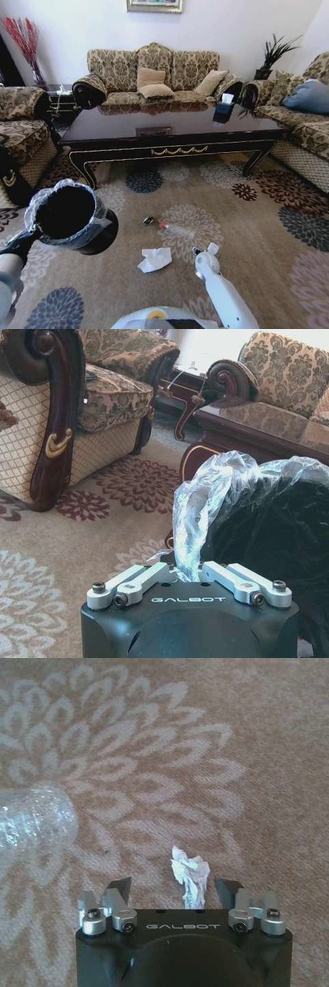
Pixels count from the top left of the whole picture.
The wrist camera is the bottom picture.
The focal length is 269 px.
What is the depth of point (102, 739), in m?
0.330
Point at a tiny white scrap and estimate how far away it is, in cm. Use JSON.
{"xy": [190, 873], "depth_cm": 22.9}
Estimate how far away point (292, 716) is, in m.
0.317
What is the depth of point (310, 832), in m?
0.251
